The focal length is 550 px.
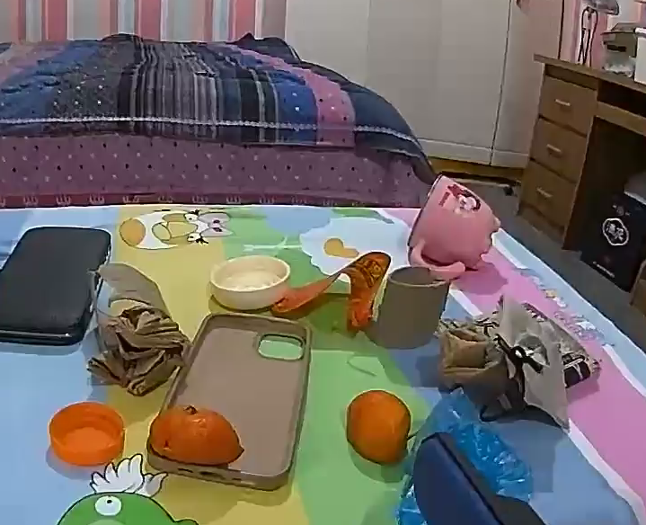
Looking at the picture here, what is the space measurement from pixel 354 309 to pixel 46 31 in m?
2.99

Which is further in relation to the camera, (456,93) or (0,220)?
(456,93)

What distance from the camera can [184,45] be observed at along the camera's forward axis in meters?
2.17

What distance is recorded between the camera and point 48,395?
0.29 metres

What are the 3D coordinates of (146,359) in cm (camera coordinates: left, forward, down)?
(10.2, 30.8, 5.6)

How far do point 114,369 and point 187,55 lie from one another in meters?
1.61

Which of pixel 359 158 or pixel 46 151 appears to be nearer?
pixel 46 151

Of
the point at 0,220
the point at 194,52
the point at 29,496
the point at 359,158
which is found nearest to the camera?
the point at 29,496

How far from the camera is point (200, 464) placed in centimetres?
25.3

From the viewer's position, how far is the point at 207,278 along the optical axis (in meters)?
0.45

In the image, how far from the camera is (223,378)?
1.085 feet

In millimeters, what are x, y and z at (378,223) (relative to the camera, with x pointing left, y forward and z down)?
(-61, 601, -42)

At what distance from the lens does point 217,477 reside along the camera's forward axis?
0.842 ft

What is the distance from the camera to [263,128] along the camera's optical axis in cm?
117.8

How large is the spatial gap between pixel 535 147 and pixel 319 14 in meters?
1.15

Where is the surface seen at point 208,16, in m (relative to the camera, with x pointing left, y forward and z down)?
(0.572, 2.836, -1.372)

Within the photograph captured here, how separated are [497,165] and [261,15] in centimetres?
153.4

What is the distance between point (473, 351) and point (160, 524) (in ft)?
0.68

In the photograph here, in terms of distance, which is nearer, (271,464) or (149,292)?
(271,464)

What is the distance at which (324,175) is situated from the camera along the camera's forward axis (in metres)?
1.25

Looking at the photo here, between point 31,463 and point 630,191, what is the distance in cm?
231.7

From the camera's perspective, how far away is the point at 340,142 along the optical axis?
1.23 meters

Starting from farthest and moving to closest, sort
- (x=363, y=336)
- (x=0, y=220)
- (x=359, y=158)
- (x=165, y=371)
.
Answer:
(x=359, y=158)
(x=0, y=220)
(x=363, y=336)
(x=165, y=371)
